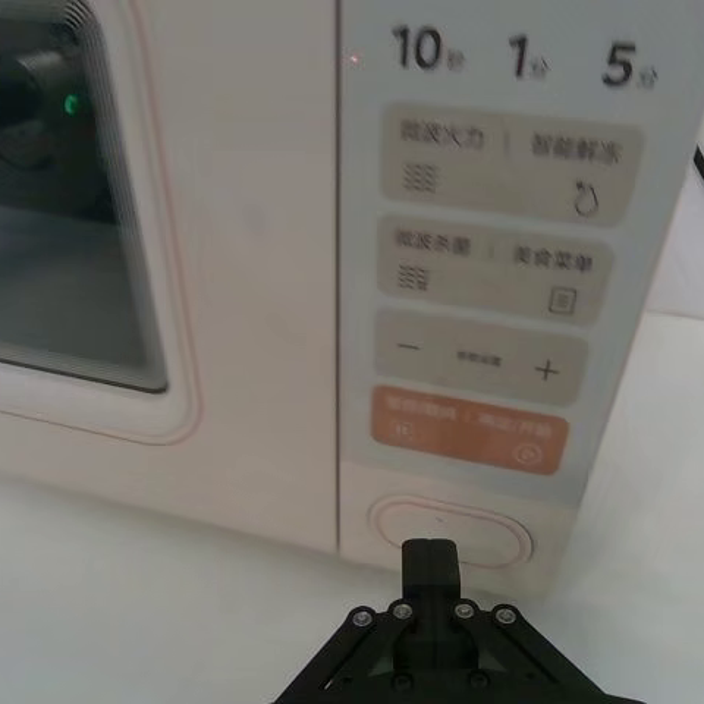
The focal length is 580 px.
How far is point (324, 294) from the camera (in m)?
0.162
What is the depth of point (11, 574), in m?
0.229
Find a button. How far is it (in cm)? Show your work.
Position in the image: (493, 541)
Edges: (370, 513), (531, 549)
Size in pixels = √((531 − 370)² + (549 − 513)²) = 165 px
True size ≈ 5.7 cm
Depth = focal length × true size ÷ size in pixels = 580 × 5.7 ÷ 165 = 20.0 cm
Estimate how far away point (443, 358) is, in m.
0.164
